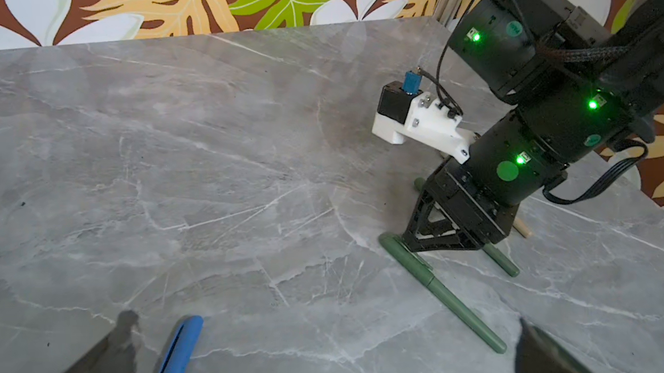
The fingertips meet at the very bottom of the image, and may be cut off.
The separation between the fingertips and the blue cap near (178,362) measures twenty-two centimetres.
Compared with the fingertips, the green pen near (442,291) sits off to the side by twelve centimetres right.
